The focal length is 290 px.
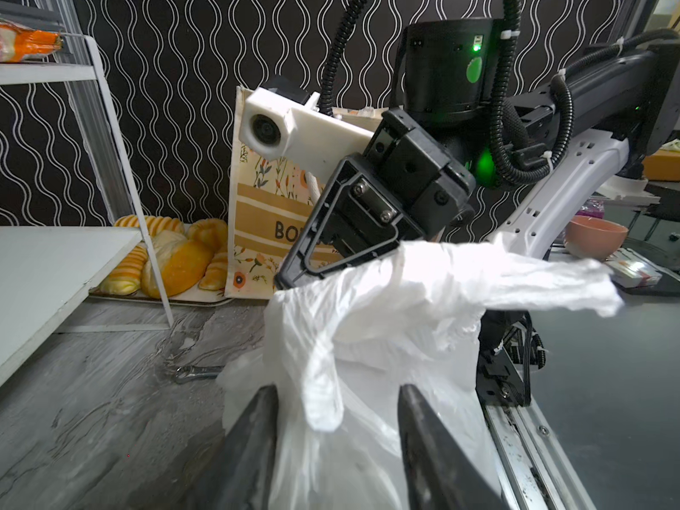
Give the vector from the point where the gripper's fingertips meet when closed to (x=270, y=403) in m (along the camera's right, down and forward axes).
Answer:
(-0.020, -0.004, -0.008)

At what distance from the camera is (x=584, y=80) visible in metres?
0.27

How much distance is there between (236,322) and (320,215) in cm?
37.6

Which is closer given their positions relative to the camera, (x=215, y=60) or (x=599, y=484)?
(x=599, y=484)

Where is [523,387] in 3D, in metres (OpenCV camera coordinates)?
(0.242, 0.162, 0.386)

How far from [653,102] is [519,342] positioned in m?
0.30

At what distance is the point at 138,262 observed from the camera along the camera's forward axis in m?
0.52

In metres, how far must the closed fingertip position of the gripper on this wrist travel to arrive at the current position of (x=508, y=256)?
0.09

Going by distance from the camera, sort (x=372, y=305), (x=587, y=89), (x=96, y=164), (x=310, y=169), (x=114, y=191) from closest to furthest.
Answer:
(x=372, y=305)
(x=310, y=169)
(x=587, y=89)
(x=96, y=164)
(x=114, y=191)

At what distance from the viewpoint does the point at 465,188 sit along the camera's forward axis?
15.1 centimetres

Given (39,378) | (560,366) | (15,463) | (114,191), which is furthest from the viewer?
(114,191)

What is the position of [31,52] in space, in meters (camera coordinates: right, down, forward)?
(-0.249, -0.153, 0.221)

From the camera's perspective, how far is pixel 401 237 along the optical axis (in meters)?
0.16

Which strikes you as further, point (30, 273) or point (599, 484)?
point (599, 484)

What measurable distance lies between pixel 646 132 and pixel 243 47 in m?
0.62

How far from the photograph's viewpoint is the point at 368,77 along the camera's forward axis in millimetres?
535

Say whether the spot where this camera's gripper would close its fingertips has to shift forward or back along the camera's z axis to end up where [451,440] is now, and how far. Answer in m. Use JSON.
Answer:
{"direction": "back", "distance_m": 0.020}

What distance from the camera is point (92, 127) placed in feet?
1.98

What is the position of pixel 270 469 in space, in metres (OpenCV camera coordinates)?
(-0.019, 0.056, 0.083)

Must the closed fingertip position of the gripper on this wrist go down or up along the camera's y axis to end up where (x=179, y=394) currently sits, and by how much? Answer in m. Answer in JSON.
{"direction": "down", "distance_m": 0.117}

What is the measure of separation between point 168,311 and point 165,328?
0.101 feet

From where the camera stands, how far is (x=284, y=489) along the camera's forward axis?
8.8 cm

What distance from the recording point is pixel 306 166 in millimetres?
200

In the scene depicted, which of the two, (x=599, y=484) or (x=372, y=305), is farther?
(x=599, y=484)

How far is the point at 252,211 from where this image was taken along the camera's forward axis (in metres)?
0.43

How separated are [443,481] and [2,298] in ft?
1.21

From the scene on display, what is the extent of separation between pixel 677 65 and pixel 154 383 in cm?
67.8
